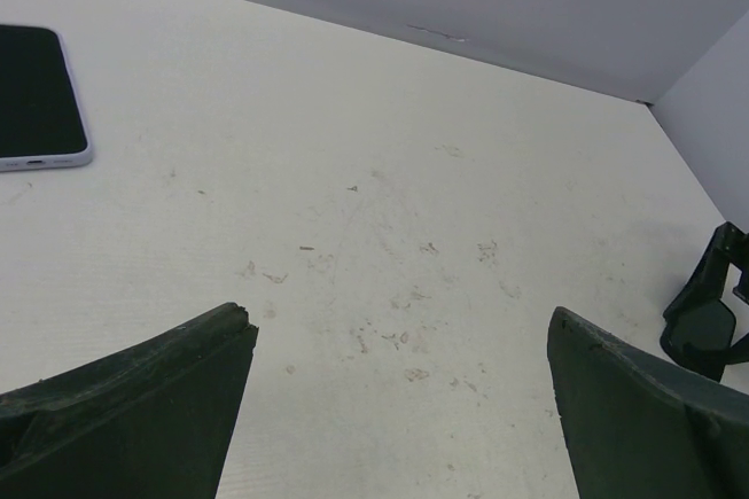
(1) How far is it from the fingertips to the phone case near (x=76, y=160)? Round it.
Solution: 35 centimetres.
